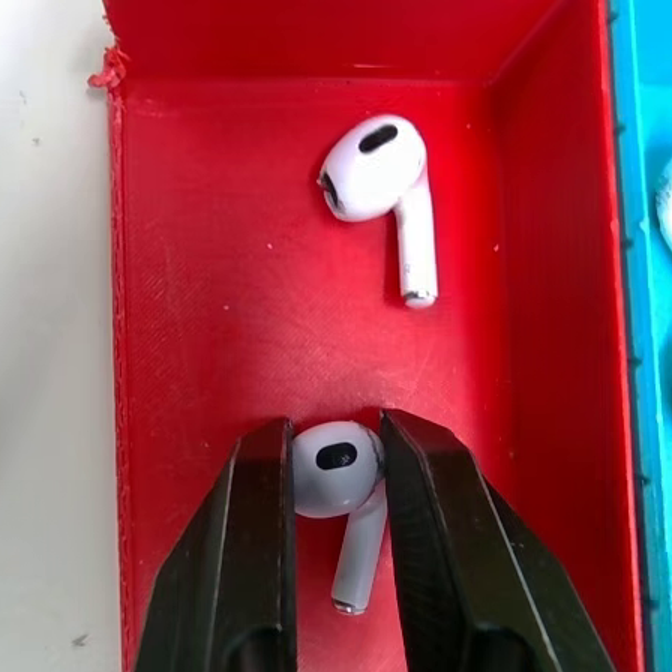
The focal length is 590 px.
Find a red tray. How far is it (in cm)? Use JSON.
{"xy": [258, 311], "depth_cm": 10.9}
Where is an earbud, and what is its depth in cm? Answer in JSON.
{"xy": [375, 168], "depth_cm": 9.8}
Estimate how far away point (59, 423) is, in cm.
10.8
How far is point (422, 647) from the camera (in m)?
0.070
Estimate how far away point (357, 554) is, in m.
0.102
